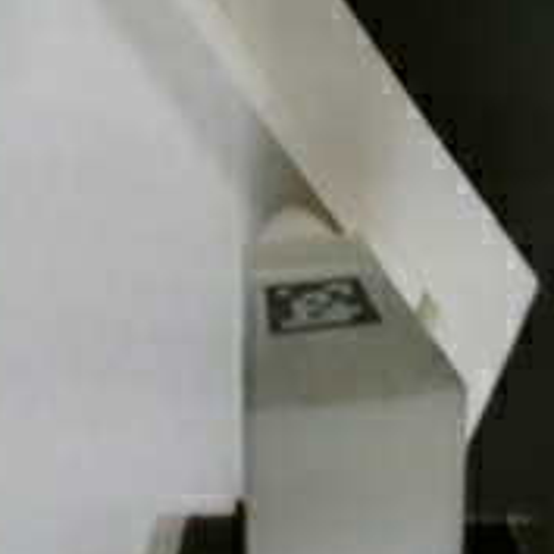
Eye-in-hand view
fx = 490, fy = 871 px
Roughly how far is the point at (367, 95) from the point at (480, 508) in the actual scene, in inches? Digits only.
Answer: 3.7
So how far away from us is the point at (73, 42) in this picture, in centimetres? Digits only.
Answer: 15.3
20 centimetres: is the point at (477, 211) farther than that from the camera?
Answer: No.
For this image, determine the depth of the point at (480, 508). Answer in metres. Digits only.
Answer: 0.167
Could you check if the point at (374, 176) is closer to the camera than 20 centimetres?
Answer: Yes.
